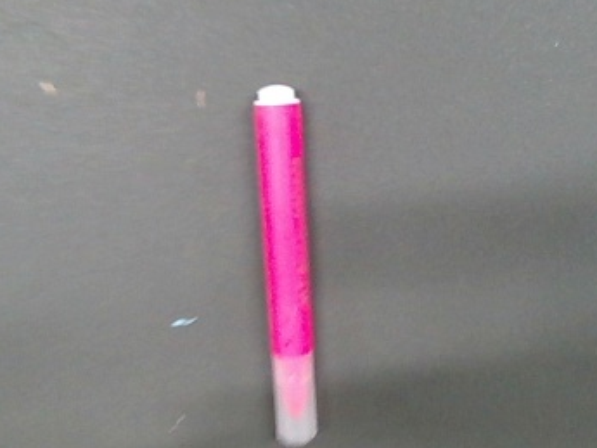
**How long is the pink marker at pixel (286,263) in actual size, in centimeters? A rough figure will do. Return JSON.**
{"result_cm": 14}

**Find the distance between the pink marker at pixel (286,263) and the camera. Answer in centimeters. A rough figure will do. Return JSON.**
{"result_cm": 25}

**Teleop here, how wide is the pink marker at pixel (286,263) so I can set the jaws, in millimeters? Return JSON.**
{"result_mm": 17}

